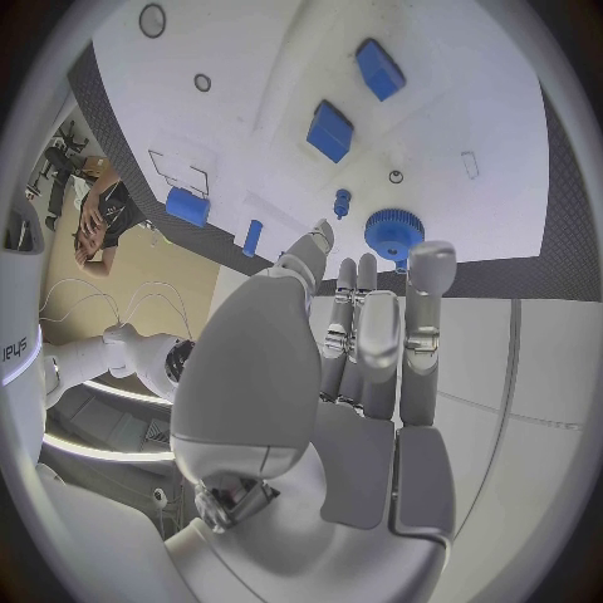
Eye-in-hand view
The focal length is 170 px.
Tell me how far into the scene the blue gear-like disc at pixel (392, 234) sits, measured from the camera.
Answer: The z-distance from the camera to the blue gear-like disc at pixel (392, 234) is 138mm.
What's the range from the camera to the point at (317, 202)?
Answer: The camera is separated from the point at (317, 202) by 159mm.
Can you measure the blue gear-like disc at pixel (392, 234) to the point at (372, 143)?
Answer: A string stretched from the blue gear-like disc at pixel (392, 234) to the point at (372, 143) would measure 75mm.
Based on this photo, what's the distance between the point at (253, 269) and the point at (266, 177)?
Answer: The vector from the point at (253, 269) to the point at (266, 177) has a length of 401mm.
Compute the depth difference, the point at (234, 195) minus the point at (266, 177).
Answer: Along the depth axis, the point at (234, 195) lies beyond the point at (266, 177) by 39mm.
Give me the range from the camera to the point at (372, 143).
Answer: From the viewpoint of this photo, the point at (372, 143) is 80mm away.
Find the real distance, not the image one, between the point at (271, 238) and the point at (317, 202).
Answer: The segment joining the point at (271, 238) and the point at (317, 202) has a length of 102mm.
